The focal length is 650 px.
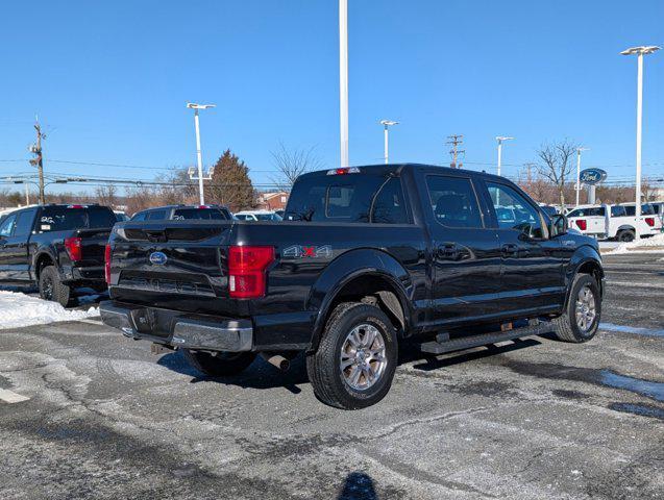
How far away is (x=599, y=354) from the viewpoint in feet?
22.8

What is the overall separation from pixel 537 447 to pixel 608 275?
12.7 meters

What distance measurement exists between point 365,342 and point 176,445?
1.63m

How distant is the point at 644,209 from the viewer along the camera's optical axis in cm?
3172

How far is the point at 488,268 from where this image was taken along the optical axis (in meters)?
6.16

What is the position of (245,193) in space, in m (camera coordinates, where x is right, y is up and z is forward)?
(-10.33, 6.78, 77.62)

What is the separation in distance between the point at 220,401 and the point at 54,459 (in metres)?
1.53

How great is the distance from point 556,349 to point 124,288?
470cm

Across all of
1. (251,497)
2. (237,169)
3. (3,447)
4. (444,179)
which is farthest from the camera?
(237,169)

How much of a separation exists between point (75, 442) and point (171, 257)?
1.45 metres

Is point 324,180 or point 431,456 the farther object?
point 324,180

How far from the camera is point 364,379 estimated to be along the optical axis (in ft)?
17.0

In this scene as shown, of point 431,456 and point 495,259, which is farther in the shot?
point 495,259

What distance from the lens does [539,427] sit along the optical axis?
4590 mm

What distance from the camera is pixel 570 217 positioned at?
1250 inches

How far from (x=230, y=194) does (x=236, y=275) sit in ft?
237

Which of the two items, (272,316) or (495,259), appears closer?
(272,316)

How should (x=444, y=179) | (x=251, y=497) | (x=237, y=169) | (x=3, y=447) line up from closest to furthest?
(x=251, y=497)
(x=3, y=447)
(x=444, y=179)
(x=237, y=169)

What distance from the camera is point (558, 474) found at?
377 cm

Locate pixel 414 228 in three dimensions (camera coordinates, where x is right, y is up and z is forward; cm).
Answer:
(71, 18, 559)

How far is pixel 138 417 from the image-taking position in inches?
198

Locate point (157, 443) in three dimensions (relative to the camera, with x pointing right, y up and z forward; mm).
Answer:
(-1184, -1315, 4422)

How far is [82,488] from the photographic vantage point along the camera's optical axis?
3.71 meters
